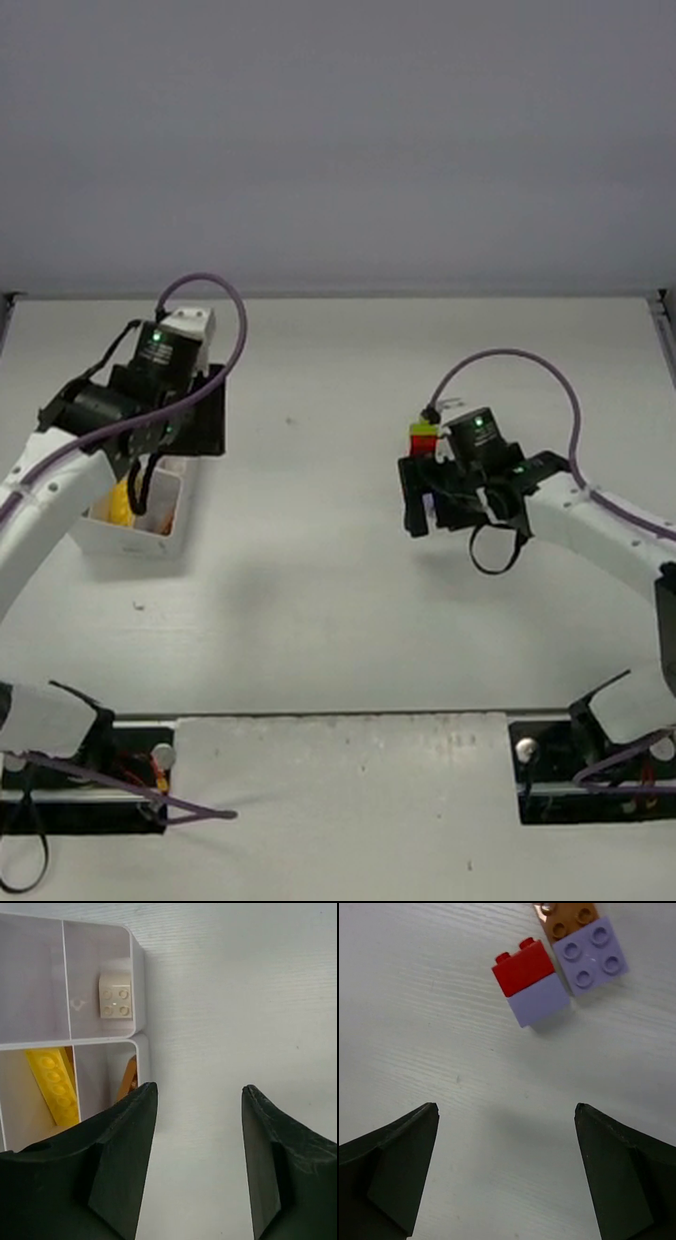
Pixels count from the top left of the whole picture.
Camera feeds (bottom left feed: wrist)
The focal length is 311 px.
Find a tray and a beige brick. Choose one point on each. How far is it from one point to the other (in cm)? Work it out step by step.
Tray: at (137, 962), depth ≈ 28.6 cm
Beige brick: at (116, 996), depth ≈ 30.7 cm
Offset across the image ≈ 3.7 cm
Depth offset = 30.7 − 28.6 = 2.1 cm
Total distance = √(offset across the image² + depth offset²) = √(3.7² + 2.1²) = 4.3 cm
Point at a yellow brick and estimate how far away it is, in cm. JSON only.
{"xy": [53, 1085], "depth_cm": 28.4}
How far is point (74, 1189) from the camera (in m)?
0.06
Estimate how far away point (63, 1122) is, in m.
0.31
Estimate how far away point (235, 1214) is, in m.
0.38
